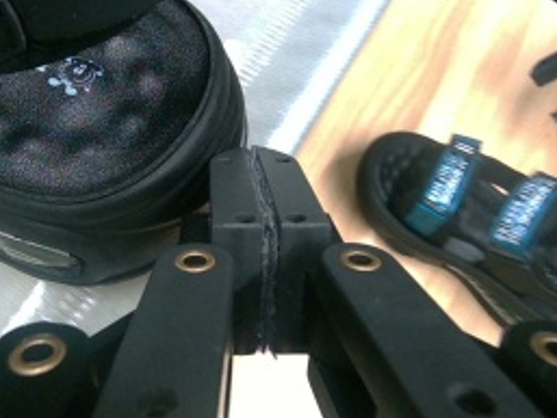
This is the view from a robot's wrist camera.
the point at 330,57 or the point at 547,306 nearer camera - The point at 547,306
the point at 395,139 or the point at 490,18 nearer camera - The point at 395,139
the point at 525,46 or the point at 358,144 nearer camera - The point at 358,144
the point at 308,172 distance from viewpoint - 34.3 centimeters
